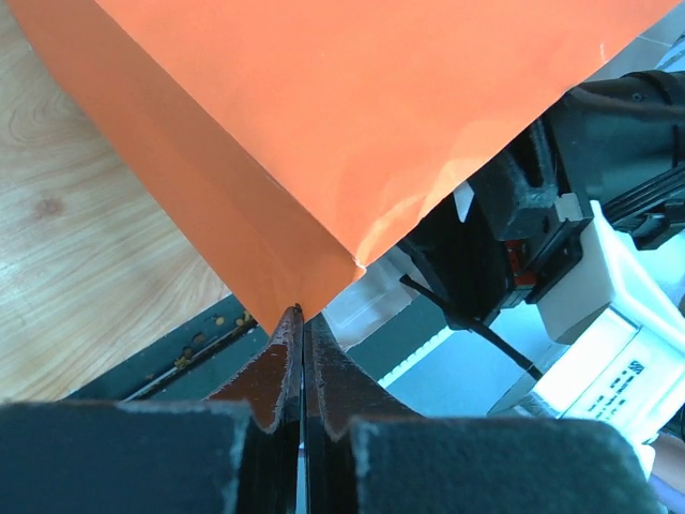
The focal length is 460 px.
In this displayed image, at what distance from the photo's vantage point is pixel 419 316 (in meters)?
0.458

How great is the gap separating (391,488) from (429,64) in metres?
0.102

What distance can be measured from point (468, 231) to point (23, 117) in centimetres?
26.9

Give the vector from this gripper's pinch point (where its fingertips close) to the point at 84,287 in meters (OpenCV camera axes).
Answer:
(-0.162, 0.002, 0.150)

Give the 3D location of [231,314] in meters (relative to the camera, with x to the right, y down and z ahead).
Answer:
(-0.092, 0.048, 0.378)

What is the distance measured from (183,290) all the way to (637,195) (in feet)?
0.921

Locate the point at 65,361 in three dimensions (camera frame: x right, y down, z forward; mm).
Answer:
(-187, 71, 297)

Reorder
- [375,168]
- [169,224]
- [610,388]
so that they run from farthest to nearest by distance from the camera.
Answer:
[169,224] → [610,388] → [375,168]

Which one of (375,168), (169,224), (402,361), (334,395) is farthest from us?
(402,361)

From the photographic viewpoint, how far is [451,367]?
0.493m

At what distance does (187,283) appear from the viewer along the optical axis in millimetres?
336

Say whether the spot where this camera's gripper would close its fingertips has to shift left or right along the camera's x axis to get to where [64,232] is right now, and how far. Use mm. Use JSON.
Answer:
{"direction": "left", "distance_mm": 169}

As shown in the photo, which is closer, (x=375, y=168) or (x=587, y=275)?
(x=375, y=168)

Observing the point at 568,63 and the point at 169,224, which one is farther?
the point at 169,224

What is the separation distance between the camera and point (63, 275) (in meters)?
0.291

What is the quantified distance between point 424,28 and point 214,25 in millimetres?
51

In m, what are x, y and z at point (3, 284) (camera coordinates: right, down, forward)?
(-0.213, 0.017, 0.273)

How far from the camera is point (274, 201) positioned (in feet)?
0.369

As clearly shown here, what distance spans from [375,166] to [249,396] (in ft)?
0.189

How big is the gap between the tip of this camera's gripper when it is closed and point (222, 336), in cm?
24.7

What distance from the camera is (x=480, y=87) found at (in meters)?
0.111

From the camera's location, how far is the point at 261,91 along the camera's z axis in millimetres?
109

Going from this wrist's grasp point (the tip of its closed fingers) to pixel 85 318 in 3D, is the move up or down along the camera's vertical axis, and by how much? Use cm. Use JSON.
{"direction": "down", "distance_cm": 2.3}

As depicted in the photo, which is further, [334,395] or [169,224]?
[169,224]

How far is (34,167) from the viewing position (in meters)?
0.274

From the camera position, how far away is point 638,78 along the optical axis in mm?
174

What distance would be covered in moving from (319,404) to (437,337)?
1.367 ft
